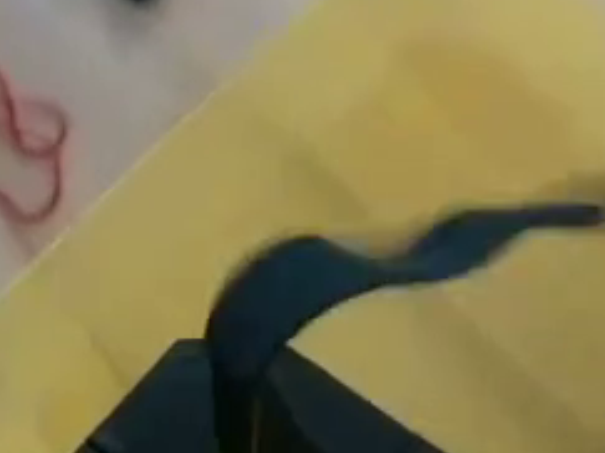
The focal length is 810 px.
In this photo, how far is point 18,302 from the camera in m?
0.344

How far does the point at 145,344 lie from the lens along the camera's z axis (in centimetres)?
32.5

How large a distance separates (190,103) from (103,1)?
0.244ft

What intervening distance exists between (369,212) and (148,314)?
98 mm

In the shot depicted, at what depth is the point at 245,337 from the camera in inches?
4.21

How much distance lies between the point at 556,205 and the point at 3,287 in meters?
0.228

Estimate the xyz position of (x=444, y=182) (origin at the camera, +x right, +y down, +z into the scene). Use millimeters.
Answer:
(51, -16, 314)

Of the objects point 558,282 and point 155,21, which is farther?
point 155,21

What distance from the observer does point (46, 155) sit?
36.0 cm

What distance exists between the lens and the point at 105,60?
1.202 ft

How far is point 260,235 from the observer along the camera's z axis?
0.325 meters

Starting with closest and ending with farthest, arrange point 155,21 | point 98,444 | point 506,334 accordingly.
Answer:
point 98,444 < point 506,334 < point 155,21

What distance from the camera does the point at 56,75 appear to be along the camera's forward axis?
0.371 metres

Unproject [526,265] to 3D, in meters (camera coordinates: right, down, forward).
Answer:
(0.076, 0.014, 0.300)

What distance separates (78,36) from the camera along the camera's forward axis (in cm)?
37.4

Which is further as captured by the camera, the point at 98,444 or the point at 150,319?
the point at 150,319

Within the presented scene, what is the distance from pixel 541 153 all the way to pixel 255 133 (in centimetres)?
10.9

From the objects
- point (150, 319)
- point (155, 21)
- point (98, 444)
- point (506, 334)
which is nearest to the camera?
point (98, 444)

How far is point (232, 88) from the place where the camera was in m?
0.347

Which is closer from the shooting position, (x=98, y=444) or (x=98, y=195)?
(x=98, y=444)

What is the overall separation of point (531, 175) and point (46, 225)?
20.0cm

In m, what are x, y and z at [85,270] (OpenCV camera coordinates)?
(-0.094, 0.019, 0.340)

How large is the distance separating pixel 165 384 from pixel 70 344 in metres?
0.259
